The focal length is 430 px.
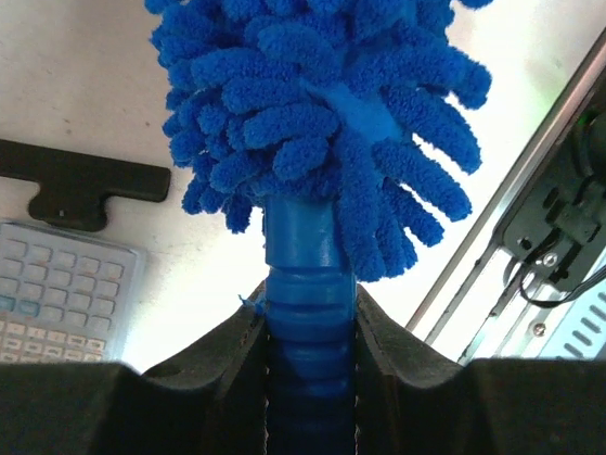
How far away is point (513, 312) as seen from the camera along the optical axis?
0.29 meters

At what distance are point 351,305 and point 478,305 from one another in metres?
0.21

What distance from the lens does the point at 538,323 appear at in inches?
11.36

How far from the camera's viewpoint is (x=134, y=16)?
0.830 ft

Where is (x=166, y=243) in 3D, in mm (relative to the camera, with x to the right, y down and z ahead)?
(-83, 10, 261)

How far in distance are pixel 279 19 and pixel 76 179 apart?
19.0cm

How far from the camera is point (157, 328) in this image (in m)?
0.26

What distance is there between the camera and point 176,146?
0.12 metres

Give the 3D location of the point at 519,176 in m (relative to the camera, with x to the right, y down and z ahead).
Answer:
(0.148, -0.035, 0.286)

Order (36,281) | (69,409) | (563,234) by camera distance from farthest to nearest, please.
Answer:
(563,234), (36,281), (69,409)

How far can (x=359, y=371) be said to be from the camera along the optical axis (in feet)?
0.34

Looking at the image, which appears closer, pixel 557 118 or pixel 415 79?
pixel 415 79

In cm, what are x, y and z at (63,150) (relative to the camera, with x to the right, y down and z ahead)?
(-13.7, -4.4, 24.8)

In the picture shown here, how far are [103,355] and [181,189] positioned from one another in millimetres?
106

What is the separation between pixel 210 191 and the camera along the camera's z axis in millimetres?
120

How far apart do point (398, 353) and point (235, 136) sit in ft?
0.20

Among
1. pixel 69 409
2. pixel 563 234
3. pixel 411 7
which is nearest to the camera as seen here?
pixel 69 409

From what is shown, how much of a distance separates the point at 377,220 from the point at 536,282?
9.29 inches

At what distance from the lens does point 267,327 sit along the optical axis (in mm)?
111

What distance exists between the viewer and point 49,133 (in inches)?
9.89

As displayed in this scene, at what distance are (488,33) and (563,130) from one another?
83 millimetres

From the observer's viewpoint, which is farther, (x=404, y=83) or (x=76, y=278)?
(x=76, y=278)

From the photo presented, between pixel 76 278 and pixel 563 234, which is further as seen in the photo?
pixel 563 234
